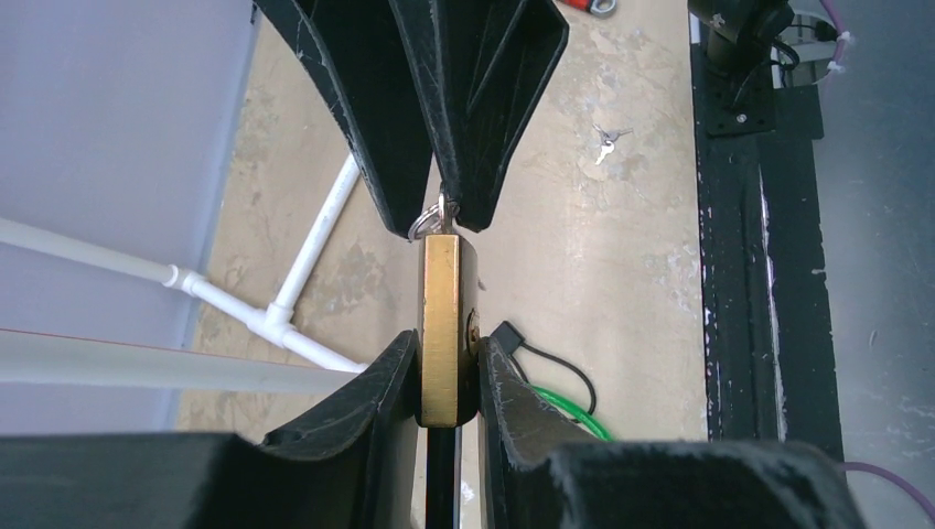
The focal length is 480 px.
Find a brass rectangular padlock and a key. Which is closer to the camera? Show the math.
Brass rectangular padlock: at (449, 330), depth ≈ 10.9 cm
Key: at (609, 143), depth ≈ 57.9 cm
Comparison: 10.9 < 57.9
Closer to the camera: brass rectangular padlock
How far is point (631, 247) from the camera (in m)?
0.54
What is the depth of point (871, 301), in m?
0.45
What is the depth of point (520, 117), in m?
0.16
